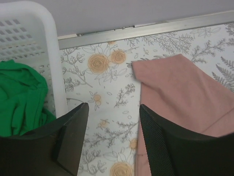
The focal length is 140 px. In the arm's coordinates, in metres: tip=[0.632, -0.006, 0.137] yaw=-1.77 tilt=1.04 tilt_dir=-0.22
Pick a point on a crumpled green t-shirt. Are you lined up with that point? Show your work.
Crumpled green t-shirt: pixel (20, 99)
Going straight down, the gripper lands at: (111, 109)
Gap right in the image: about -0.149 m
Gap up in the image: about 0.014 m
Image right, in the arm's axes = (cos(yaw), sin(yaw)) = (cos(-1.77), sin(-1.77)) = (-0.198, -0.980)
Image up, in the arm's axes = (-sin(yaw), cos(yaw)) = (0.980, -0.198)
Move = gap right * image right + gap up * image up = -0.149 * (-0.198, -0.980) + 0.014 * (0.980, -0.198) = (0.043, 0.143) m
New position = tip + move = (0.632, -0.006) + (0.043, 0.143) = (0.675, 0.137) m
Distance to move = sqrt(0.043^2 + 0.143^2) = 0.149 m
Lined up (within 0.02 m)? 0.149 >= 0.02, so no
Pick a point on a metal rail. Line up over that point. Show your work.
Metal rail: pixel (146, 30)
Going straight down, the gripper lands at: (111, 109)
Gap right in the image: about 0.069 m
Gap up in the image: about 0.157 m
Image right, in the arm's axes = (cos(yaw), sin(yaw)) = (cos(-1.77), sin(-1.77)) = (-0.198, -0.980)
Image up, in the arm's axes = (-sin(yaw), cos(yaw)) = (0.980, -0.198)
Move = gap right * image right + gap up * image up = 0.069 * (-0.198, -0.980) + 0.157 * (0.980, -0.198) = (0.140, -0.099) m
New position = tip + move = (0.632, -0.006) + (0.140, -0.099) = (0.772, -0.105) m
Distance to move = sqrt(0.140^2 + (-0.099)^2) = 0.171 m
Lined up before moving (within 0.02 m)? 0.171 >= 0.02, so no
